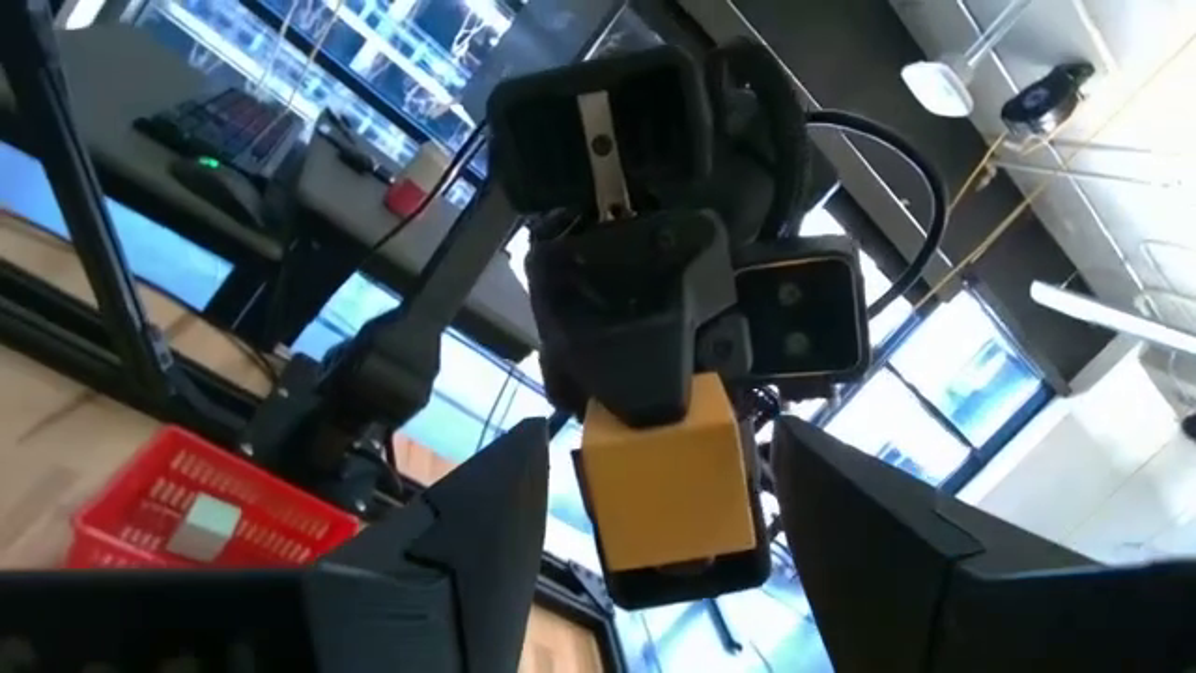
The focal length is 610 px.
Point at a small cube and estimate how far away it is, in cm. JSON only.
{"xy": [206, 531], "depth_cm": 41.1}
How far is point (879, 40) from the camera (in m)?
3.239
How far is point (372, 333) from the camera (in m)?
0.516
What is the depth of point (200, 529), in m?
0.409
